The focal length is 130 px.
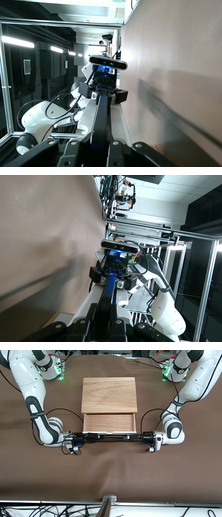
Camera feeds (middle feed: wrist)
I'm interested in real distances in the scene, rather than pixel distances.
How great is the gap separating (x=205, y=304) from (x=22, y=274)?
187.9 centimetres

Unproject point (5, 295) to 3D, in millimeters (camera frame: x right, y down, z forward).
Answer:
(-165, 55, 206)

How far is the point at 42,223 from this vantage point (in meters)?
0.275

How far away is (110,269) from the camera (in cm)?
31.6

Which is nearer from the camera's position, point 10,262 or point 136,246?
point 10,262

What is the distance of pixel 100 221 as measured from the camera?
1.034 m

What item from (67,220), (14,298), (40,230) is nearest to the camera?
(14,298)

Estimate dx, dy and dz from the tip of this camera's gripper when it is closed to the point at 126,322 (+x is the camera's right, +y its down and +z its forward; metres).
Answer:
(0.028, 0.014, -0.001)

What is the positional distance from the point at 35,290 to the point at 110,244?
0.653 ft

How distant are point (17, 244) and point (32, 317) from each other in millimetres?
166

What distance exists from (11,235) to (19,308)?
13.3cm

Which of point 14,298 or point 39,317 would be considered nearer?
point 14,298

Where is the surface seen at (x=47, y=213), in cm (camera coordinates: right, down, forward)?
(-14.0, -10.0, 28.8)

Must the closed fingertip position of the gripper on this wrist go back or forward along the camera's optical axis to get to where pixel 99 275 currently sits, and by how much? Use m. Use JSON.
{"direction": "forward", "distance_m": 0.115}

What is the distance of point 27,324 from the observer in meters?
0.276

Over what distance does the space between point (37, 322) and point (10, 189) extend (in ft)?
0.921

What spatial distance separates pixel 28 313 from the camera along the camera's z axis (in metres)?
0.272

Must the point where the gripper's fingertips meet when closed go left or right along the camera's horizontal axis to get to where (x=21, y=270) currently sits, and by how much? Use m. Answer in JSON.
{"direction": "left", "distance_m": 0.148}

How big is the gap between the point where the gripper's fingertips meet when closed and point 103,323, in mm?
22

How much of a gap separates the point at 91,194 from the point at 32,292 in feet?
1.729

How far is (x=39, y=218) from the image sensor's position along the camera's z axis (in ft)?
0.868

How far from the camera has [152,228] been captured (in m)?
1.376

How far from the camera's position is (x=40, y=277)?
298 mm

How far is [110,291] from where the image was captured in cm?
18.0

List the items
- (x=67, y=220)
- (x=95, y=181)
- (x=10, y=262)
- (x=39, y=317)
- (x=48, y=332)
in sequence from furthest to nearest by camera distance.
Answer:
(x=95, y=181) > (x=67, y=220) > (x=39, y=317) > (x=10, y=262) > (x=48, y=332)

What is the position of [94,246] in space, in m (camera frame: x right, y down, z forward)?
(-0.122, -0.091, 0.935)

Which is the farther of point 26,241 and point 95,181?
point 95,181
